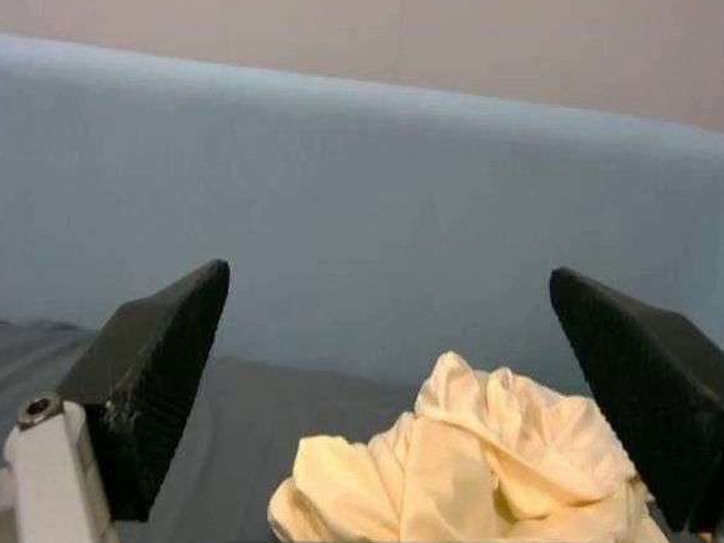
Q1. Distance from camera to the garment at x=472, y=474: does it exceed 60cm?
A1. no

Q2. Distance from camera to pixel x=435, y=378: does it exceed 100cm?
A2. no

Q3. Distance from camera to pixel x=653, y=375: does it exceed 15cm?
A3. no

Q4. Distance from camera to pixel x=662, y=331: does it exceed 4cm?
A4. yes

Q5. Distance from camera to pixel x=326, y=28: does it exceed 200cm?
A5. no

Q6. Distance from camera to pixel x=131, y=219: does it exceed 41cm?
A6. yes

